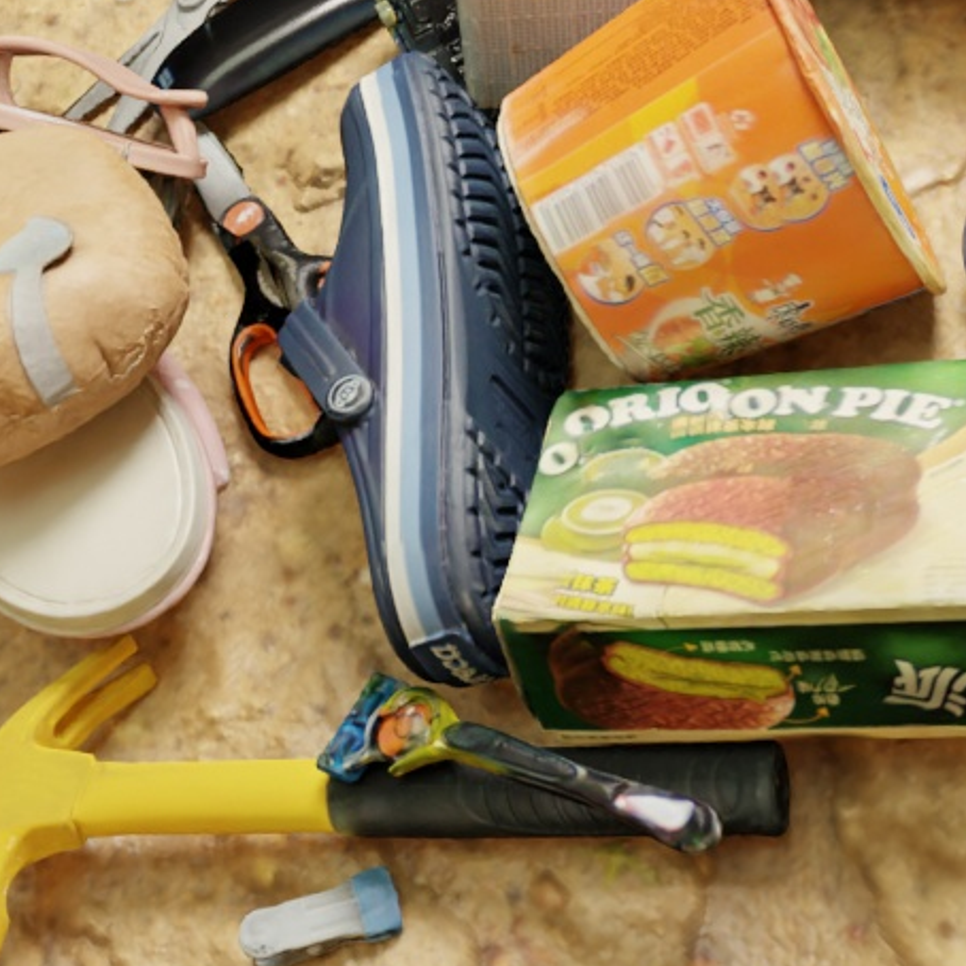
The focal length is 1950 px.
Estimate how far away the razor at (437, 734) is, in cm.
63.0
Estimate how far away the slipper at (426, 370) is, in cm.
72.8
